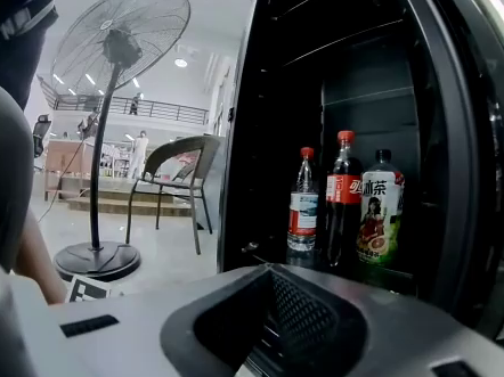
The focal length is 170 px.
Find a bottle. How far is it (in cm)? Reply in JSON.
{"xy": [344, 180], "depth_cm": 27.0}
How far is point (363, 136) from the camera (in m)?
0.44
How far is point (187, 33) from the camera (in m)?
2.37
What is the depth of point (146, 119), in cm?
622.9
